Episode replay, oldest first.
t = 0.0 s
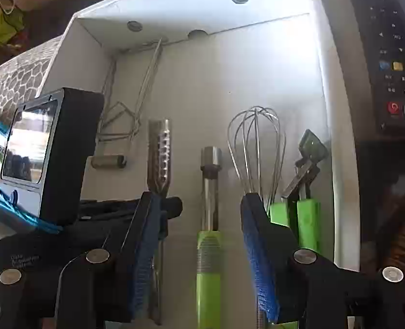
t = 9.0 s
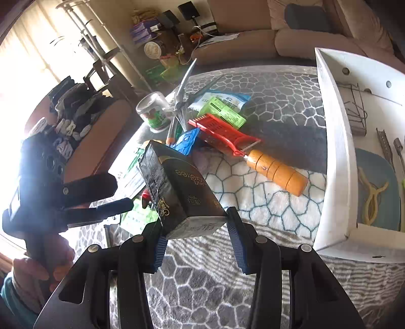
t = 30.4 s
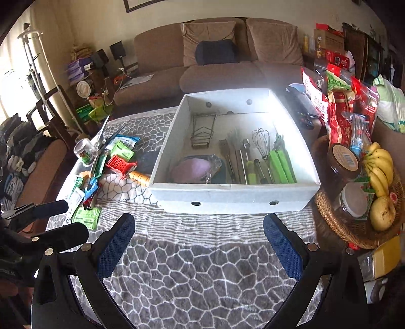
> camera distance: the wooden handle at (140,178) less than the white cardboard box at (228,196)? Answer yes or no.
no
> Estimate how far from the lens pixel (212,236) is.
The camera sees pixel (212,236) at a depth of 29.4 centimetres.
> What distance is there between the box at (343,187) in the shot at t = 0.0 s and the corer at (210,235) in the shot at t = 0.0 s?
The segment joining the box at (343,187) in the shot at t = 0.0 s and the corer at (210,235) in the shot at t = 0.0 s has a length of 14.5 centimetres.
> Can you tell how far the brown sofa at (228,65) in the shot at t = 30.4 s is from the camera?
In camera coordinates, the brown sofa at (228,65) in the shot at t = 30.4 s has a depth of 106.6 centimetres.
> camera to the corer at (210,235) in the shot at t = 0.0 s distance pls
Measured from the camera, the corer at (210,235) in the shot at t = 0.0 s is 26.6 centimetres away.
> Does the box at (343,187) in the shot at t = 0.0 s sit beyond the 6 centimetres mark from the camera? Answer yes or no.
yes
